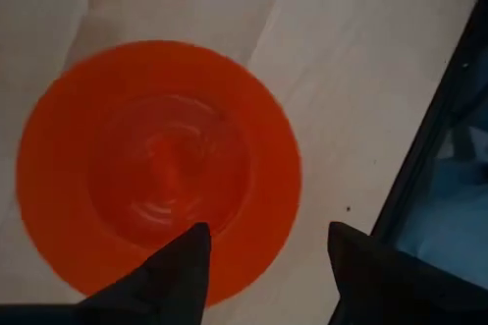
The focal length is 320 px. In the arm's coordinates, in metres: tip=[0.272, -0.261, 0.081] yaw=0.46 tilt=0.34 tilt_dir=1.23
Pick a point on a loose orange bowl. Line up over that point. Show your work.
Loose orange bowl: pixel (160, 167)
Going straight down, the gripper lands at: (229, 198)
Gap right in the picture ≈ -0.038 m
Gap up in the picture ≈ 0.019 m
Picture right, in the arm's axes = (cos(yaw), sin(yaw)) = (cos(0.46), sin(0.46)) = (0.896, 0.444)
Picture up, in the arm's axes = (-sin(yaw), cos(yaw)) = (-0.444, 0.896)
Move = gap right · picture right + gap up · picture up = -0.038 · (0.896, 0.444) + 0.019 · (-0.444, 0.896) = (-0.042, 0.000) m
New position = tip + move = (0.272, -0.261) + (-0.042, 0.000) = (0.230, -0.261) m
Distance to move = √((-0.042)² + 0.000²) = 0.042 m
Lined up already (within 0.02 m)? 0.042 ≥ 0.02, so no
